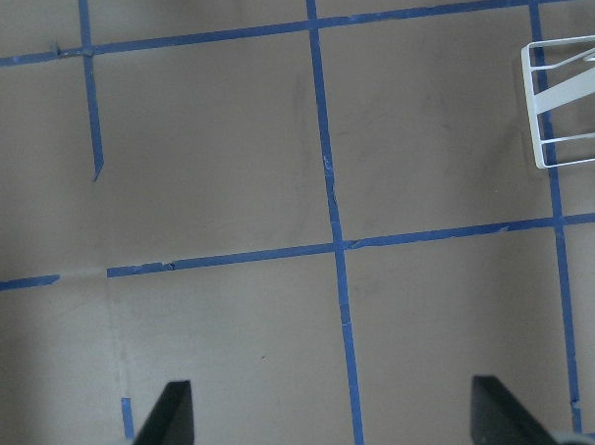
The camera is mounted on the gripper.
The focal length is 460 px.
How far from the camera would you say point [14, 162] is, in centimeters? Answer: ~48.8 cm
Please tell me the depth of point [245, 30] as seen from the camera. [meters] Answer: ~0.488 m
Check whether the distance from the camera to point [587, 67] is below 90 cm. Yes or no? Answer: Yes
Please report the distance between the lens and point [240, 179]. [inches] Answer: ~19.3 in
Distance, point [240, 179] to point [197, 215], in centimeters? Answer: ~5.9 cm
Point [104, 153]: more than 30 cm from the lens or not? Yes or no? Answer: Yes
